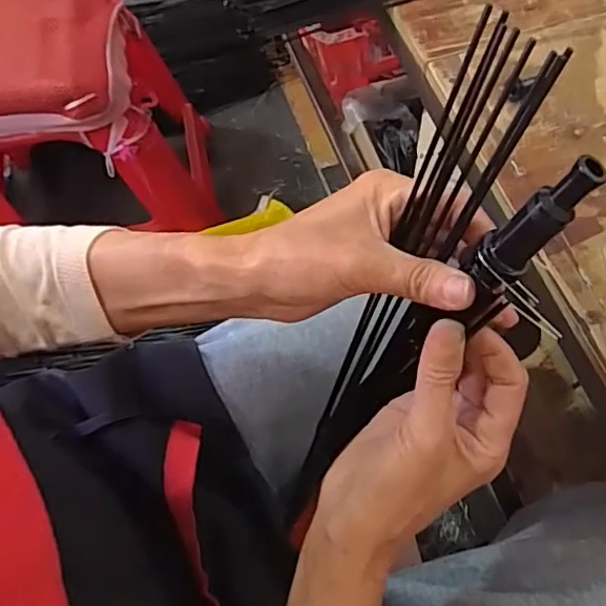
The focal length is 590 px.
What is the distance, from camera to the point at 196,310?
13.39 inches

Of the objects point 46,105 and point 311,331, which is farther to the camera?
point 46,105

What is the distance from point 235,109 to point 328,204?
118.7cm

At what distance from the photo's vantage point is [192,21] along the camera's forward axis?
4.673ft

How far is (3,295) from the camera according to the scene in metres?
0.381

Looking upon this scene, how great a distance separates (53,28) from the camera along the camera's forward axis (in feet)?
2.986

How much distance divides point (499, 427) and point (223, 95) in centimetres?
127.4

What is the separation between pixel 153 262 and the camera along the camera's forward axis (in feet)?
1.098

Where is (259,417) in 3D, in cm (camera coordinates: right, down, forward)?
(-2.7, 8.6, 47.1)

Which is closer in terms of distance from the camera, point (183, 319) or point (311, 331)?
point (183, 319)

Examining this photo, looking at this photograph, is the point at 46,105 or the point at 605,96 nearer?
the point at 605,96

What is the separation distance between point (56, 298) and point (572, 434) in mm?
908

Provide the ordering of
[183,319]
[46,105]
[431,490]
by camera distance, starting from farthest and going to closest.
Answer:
[46,105] → [183,319] → [431,490]

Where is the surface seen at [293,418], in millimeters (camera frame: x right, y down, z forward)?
(-2, 89, 478)

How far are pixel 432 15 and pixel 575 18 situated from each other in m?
0.131

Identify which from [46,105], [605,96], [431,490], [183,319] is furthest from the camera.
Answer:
[46,105]

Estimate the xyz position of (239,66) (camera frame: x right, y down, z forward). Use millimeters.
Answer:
(-134, -559, 1403)

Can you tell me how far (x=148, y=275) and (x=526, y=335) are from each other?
551 millimetres

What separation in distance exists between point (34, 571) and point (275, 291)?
14.3cm

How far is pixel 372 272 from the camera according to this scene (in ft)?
0.890

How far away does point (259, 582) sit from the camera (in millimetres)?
445

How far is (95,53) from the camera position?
883 mm

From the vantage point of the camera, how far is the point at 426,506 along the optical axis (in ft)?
0.923
